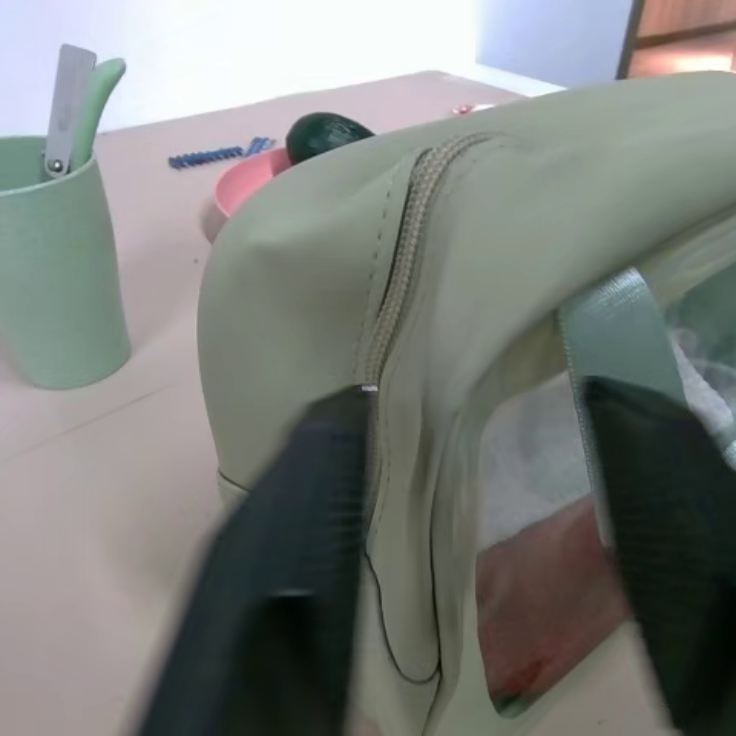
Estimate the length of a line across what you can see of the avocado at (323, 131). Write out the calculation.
Actual size ~ 5.6 cm
Opposite edges: (287, 144), (352, 121)
Size in pixels = sqrt((352 - 287)**2 + (144 - 121)**2) = 69 px
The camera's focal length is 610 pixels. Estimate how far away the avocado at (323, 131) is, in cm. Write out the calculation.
Distance = focal length * actual size / size in pixels = 610 * 5.6 / 69 = 49.5 cm
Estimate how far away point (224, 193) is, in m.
0.451
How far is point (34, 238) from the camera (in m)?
0.267
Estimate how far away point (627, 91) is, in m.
0.183
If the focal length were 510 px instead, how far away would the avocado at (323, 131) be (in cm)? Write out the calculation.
Distance = focal length * actual size / size in pixels = 510 * 5.6 / 69 = 41.4 cm
